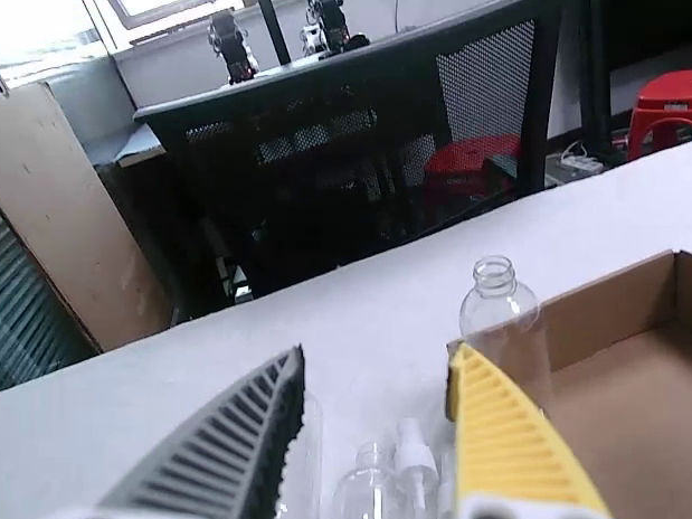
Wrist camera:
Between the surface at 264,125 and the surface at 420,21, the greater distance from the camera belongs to the surface at 420,21.
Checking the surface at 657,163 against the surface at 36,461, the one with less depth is the surface at 36,461.
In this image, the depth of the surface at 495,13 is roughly 19.1 inches.
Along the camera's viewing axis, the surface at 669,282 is 12.1 inches out.
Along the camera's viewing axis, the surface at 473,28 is 19.3 inches out.
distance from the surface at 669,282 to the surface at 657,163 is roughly 9.8 inches
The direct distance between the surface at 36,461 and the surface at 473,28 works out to 21.1 inches.
